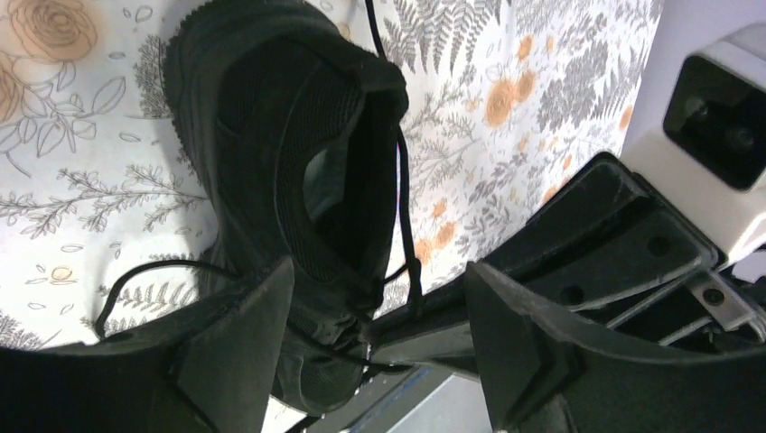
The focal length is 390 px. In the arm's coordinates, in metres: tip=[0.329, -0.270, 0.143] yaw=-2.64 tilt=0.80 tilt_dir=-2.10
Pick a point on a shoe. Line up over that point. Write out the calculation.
Shoe: at (288, 99)
Where the gripper would land: (325, 233)
Gap right in the image ≈ -0.010 m
Gap up in the image ≈ 0.059 m
Image right, in the arm's axes = (cos(yaw), sin(yaw)) = (cos(-2.64), sin(-2.64)) = (-0.877, -0.481)
Image up, in the arm's axes = (-sin(yaw), cos(yaw)) = (0.481, -0.877)
Move = gap right × image right + gap up × image up = -0.010 × (-0.877, -0.481) + 0.059 × (0.481, -0.877) = (0.037, -0.047) m
Goal = tip + move = (0.329, -0.270) + (0.037, -0.047) = (0.366, -0.317) m
Length of the move = √(0.037² + (-0.047)²) = 0.060 m
Already lined up (within 0.02 m)? 0.060 ≥ 0.02, so no
